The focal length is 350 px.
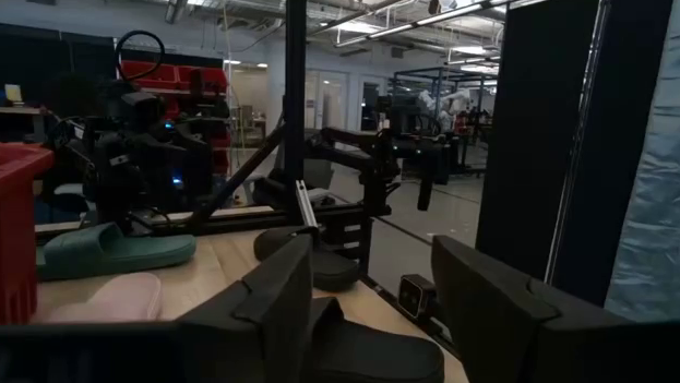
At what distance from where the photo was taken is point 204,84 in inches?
161.75

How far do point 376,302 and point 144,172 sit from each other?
0.404 meters

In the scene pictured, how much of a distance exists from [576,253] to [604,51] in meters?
1.024

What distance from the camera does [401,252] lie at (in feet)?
9.269

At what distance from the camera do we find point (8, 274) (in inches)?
14.10

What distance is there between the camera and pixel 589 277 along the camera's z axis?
1828mm

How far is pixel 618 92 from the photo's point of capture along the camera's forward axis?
166.1cm

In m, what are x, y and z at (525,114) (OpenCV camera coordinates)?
(1.070, -0.447, 2.020)

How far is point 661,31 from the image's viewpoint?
1530mm

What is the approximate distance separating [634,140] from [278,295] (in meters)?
2.111

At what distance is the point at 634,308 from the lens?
1712 millimetres

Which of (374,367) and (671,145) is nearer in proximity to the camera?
(374,367)

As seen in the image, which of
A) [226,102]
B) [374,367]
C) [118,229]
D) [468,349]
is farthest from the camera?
[226,102]

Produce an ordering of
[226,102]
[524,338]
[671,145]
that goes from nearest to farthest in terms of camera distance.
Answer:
1. [524,338]
2. [671,145]
3. [226,102]

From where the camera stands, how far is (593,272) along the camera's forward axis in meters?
1.813

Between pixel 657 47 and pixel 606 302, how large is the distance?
1239mm

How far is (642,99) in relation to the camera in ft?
5.241

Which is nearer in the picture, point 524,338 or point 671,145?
point 524,338

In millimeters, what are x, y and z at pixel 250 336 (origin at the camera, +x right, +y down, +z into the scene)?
(-14, 23, 55)

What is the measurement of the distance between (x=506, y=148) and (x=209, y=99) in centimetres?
329.4

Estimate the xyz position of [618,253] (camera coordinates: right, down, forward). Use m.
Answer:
(1.388, 0.310, 1.733)

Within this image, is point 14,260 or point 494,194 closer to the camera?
point 14,260

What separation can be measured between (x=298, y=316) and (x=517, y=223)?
90.14 inches
